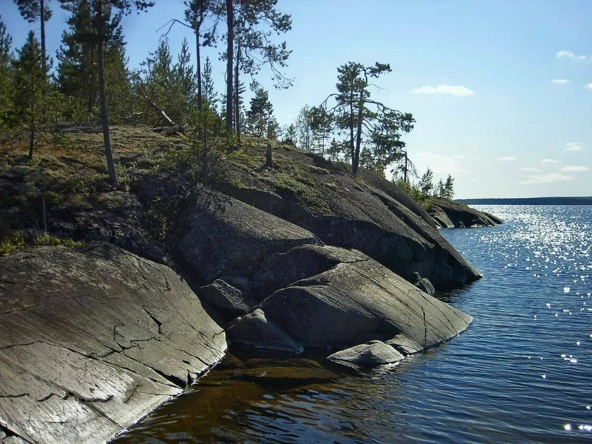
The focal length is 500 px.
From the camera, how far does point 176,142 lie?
1279 inches

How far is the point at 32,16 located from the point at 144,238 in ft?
113

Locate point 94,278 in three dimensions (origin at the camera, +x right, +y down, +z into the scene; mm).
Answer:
(-6136, 1717, 15359)

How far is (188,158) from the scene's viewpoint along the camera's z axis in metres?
26.4

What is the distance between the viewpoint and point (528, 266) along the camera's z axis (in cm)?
4410

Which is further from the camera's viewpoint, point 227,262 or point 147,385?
point 227,262

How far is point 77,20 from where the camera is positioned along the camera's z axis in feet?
77.0

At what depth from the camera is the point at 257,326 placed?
17.8 metres

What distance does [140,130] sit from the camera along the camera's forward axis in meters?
35.4

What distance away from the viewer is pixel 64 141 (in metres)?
24.6

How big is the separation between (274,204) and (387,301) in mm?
9657

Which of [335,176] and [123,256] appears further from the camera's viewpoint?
[335,176]

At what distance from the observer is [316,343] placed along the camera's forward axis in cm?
1799

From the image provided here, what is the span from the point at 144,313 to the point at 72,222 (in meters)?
6.80

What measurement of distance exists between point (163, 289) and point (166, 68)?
43.7 m

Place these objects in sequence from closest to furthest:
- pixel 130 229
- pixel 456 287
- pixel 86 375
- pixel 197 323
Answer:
pixel 86 375
pixel 197 323
pixel 130 229
pixel 456 287

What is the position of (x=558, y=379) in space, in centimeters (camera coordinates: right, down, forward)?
(811, 486, 1533)

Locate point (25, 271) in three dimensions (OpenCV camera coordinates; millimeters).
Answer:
(-7582, 1386, 14146)

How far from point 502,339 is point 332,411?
34.0 ft

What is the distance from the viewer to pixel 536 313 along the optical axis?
2481cm

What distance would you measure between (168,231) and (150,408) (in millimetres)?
11653

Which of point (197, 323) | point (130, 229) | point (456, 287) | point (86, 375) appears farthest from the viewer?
point (456, 287)

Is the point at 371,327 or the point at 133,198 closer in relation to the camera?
the point at 371,327
